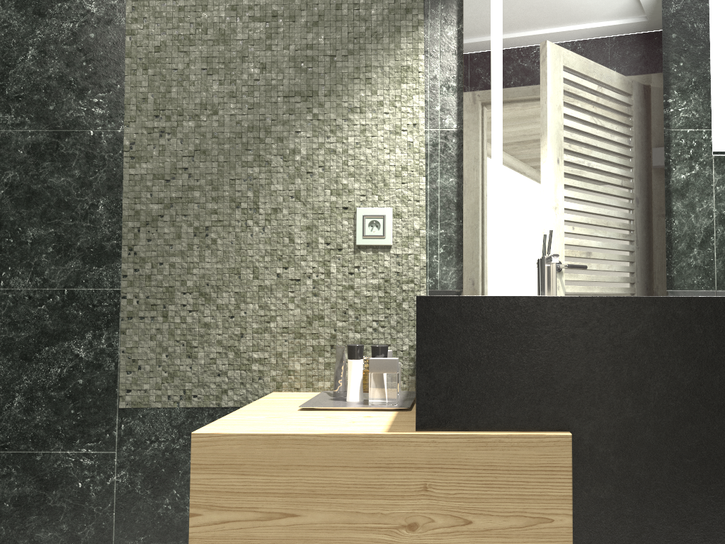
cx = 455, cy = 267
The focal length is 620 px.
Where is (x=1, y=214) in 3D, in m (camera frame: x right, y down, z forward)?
(-1.56, -0.18, 2.13)

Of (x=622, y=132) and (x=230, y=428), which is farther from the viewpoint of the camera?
(x=622, y=132)

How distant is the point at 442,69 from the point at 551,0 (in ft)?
1.43

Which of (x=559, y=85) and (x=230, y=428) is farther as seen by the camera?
(x=559, y=85)

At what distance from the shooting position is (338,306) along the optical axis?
210 cm

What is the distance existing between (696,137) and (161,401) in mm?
2036

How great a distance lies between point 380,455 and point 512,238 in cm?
90

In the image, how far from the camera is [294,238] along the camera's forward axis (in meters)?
2.12

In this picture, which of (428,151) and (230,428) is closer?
(230,428)

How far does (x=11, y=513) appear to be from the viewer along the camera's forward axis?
208cm

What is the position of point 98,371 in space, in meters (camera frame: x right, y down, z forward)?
(-1.21, 0.35, 2.10)

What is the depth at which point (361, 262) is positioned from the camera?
6.93 feet

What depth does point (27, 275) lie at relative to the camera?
2.12 metres

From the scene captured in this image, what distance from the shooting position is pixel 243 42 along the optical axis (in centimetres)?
216

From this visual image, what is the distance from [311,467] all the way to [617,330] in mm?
794

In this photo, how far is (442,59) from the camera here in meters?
2.15

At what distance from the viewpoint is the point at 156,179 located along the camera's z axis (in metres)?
2.13

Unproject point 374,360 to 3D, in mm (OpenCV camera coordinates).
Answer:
(-239, 274, 1824)

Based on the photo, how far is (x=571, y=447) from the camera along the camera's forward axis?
1446 mm

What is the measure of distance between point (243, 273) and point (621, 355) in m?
1.30

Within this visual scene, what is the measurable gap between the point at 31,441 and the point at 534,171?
193 centimetres
